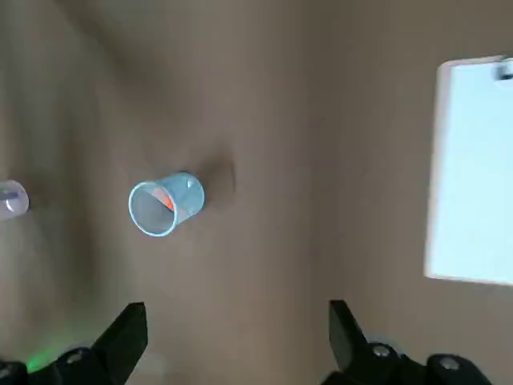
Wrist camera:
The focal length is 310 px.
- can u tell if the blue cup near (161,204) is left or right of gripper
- My answer: left.
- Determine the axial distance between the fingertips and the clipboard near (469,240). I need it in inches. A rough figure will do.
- 11 in from the fingertips.
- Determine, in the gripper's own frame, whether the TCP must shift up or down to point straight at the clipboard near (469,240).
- Move down.
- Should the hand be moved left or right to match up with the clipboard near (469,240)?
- Right.
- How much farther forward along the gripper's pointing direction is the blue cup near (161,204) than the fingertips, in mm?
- Still 391 mm.
